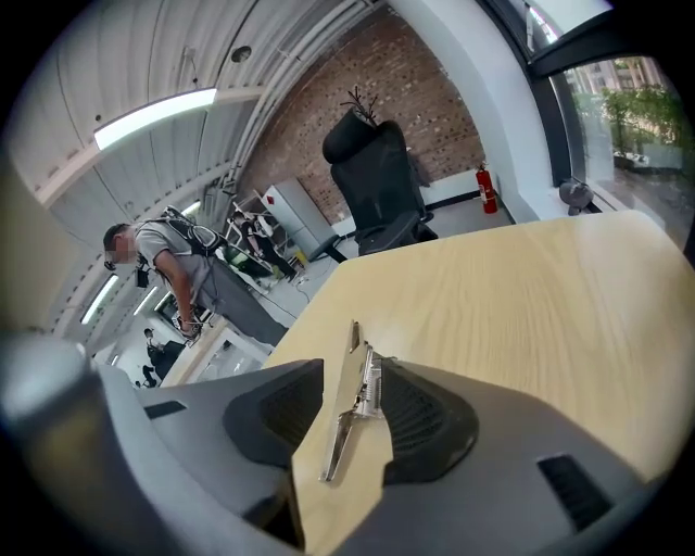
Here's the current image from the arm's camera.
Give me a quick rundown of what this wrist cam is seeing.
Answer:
The gripper's jaws are over a light wood tabletop with a shiny metal clip-like item between them. Behind the table are a black office chair, a red fire extinguisher and a brick wall, with a window on the right. On the left, someone in a grey shirt leans over another table, and more people are farther back.
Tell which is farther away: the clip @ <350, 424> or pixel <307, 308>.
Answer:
pixel <307, 308>
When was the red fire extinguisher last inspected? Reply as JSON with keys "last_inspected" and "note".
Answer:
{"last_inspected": null, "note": "can't tell the inspection date from this photo"}
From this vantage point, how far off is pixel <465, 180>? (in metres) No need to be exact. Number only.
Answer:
1.6
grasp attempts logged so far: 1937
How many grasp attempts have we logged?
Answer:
1937 grasp attempts
